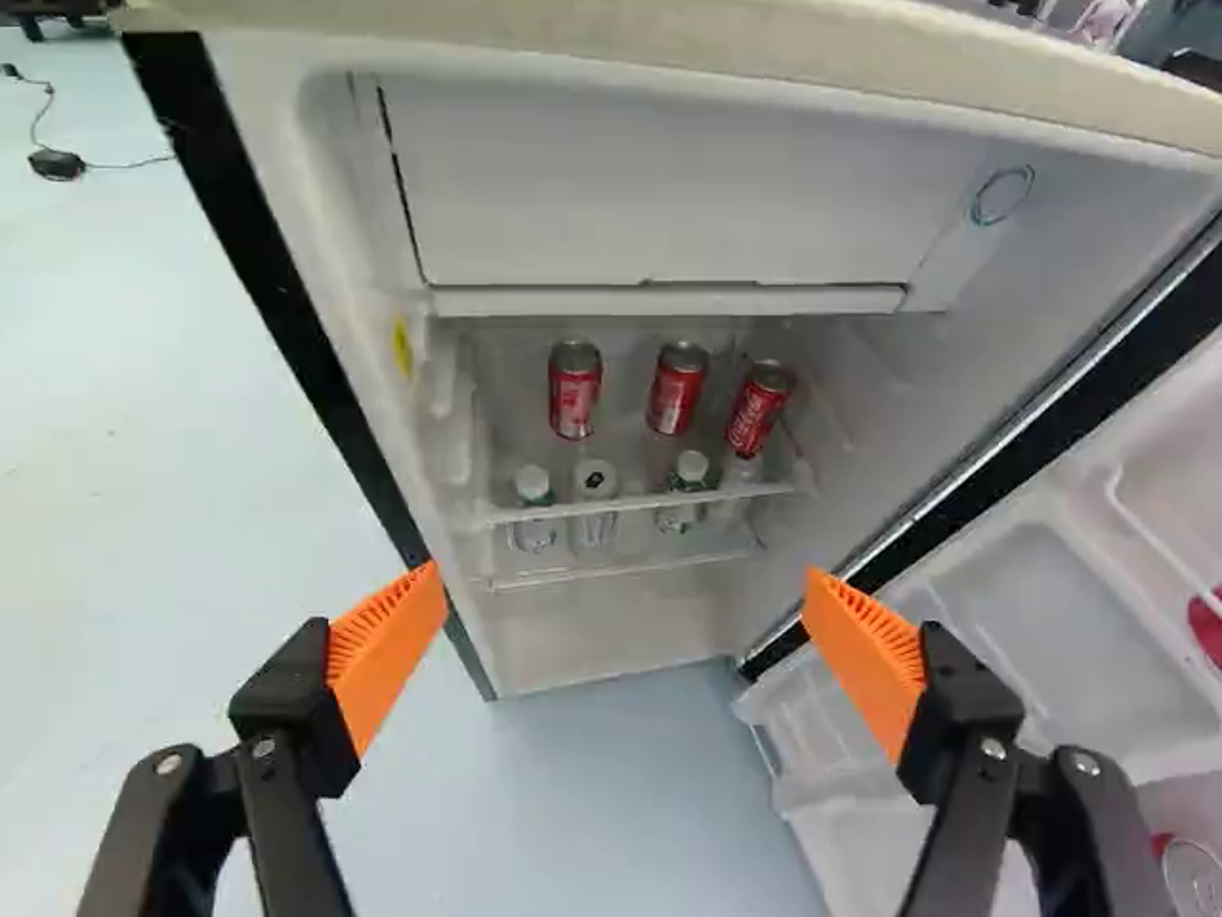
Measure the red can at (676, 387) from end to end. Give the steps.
Real size: about 10.7 cm
Opposite edges: (666, 434), (687, 343)
Size in pixels = sqrt((687 - 666)^2 + (434 - 343)^2) = 93 px
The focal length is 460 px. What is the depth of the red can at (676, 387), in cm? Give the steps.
Depth = focal length * real size / size in pixels = 460 * 10.7 / 93 = 52.9 cm
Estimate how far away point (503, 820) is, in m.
0.605
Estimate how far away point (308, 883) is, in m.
0.078
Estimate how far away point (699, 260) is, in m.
0.282
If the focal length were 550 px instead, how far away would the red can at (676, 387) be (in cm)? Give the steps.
Depth = focal length * real size / size in pixels = 550 * 10.7 / 93 = 63.3 cm
